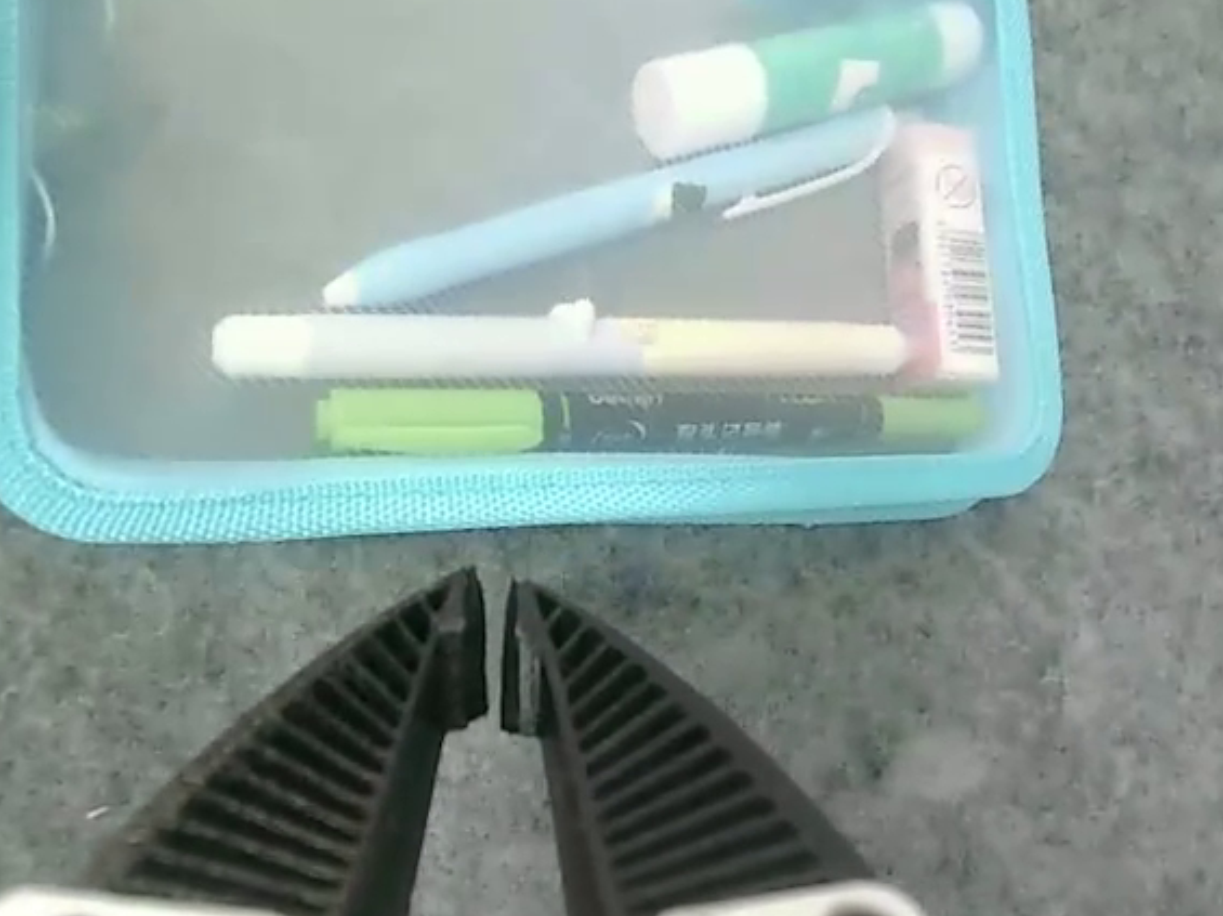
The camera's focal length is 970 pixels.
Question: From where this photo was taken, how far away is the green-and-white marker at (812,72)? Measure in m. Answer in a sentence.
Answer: The green-and-white marker at (812,72) lies at roughly 0.222 m from the camera.

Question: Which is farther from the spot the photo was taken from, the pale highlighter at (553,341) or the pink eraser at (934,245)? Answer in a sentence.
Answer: Of the pale highlighter at (553,341) and the pink eraser at (934,245), the one sitting further away is the pink eraser.

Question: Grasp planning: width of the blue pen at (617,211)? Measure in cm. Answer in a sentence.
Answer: The physical width of the blue pen at (617,211) comes out to 1.3 cm.

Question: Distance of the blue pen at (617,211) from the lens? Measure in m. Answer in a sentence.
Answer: Relative to the camera, the blue pen at (617,211) sits at a depth of 0.209 m.

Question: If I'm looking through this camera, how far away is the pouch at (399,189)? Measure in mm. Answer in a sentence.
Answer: From the viewpoint of this photo, the pouch at (399,189) is 201 mm away.

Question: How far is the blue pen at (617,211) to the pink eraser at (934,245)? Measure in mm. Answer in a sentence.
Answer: The blue pen at (617,211) and the pink eraser at (934,245) sit about 74 mm from each other.

